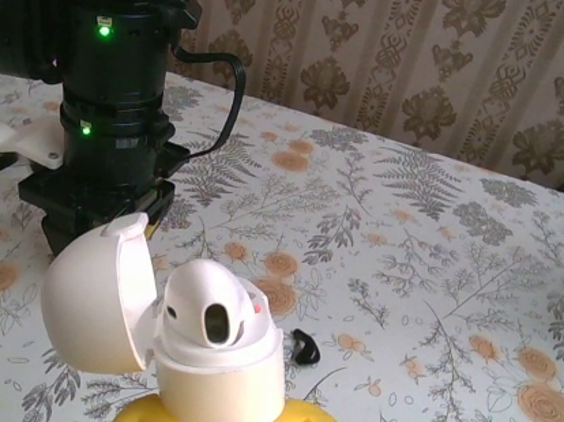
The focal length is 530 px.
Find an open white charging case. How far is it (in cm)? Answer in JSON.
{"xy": [214, 370], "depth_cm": 7.5}
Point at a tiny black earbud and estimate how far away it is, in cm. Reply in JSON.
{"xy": [304, 350], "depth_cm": 35.9}
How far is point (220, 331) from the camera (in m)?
0.077
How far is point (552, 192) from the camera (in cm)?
60.2
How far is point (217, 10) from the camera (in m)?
0.726
